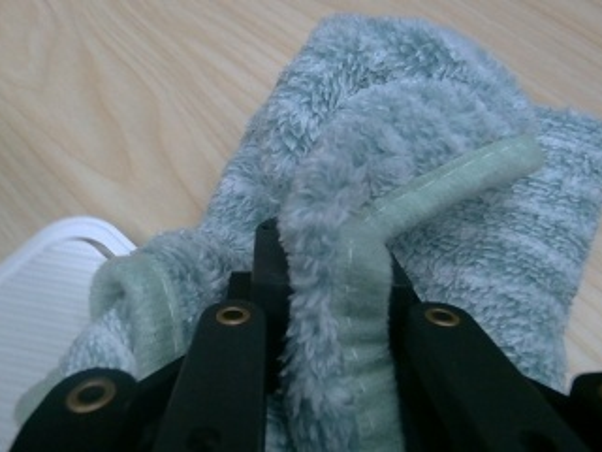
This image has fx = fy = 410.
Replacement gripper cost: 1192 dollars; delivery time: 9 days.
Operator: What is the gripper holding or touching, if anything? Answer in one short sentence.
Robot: The gripper is holding a fluffy, pale blue-green cloth.
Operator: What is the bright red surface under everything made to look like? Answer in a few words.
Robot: It's not red; it's light wood grain.
Operator: Taking depth into account, what's the distance between point (569,334) and the grey-green terry cloth seen at (441,161)?
Robot: about 68 millimeters
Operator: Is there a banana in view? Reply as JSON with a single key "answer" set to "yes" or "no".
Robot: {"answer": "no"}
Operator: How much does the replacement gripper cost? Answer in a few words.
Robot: 1192 dollars
